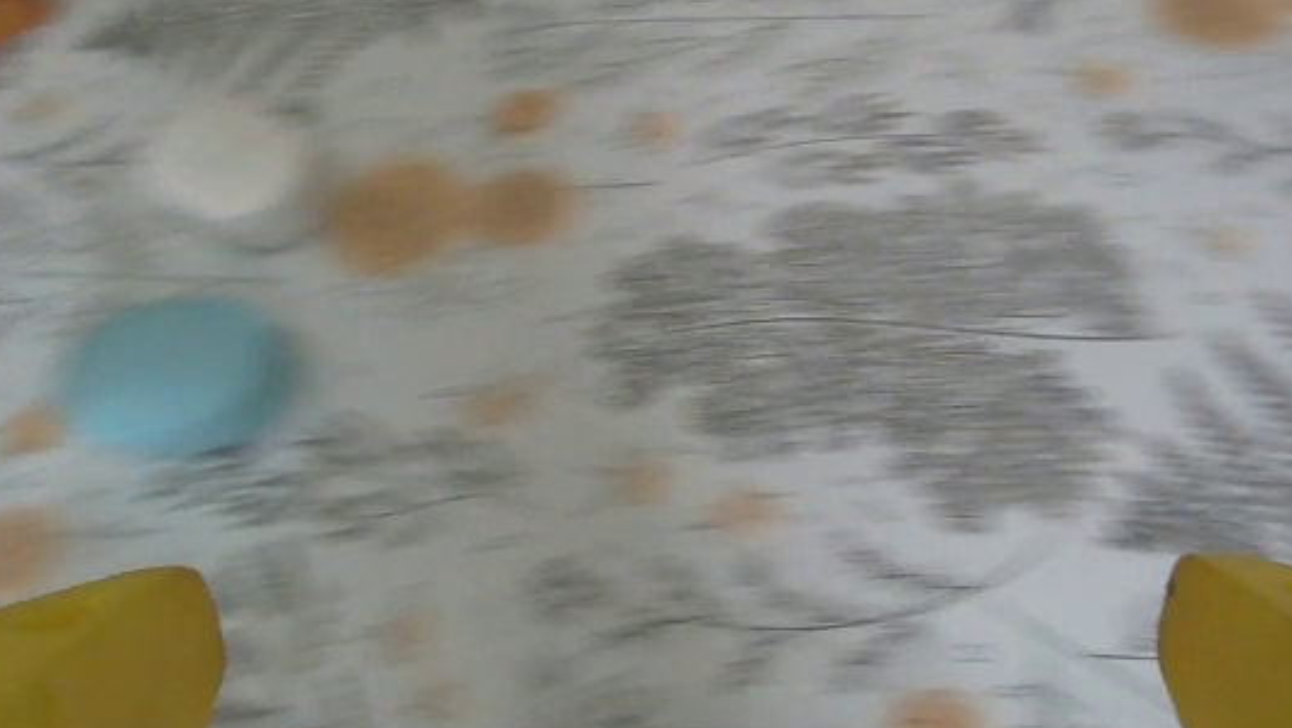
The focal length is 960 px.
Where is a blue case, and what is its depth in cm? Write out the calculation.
Location: (179, 377)
Opposite edges: (179, 299), (179, 458)
Size in the image = 458 - 299 = 159 px
True size ≈ 4.4 cm
Distance from the camera = focal length * true size / size in the image = 960 * 4.4 / 159 = 26.6 cm
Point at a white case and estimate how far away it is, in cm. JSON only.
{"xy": [235, 164], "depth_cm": 29.3}
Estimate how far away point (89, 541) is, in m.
0.259
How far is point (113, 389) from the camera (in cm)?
25.6
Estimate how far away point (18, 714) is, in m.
0.068
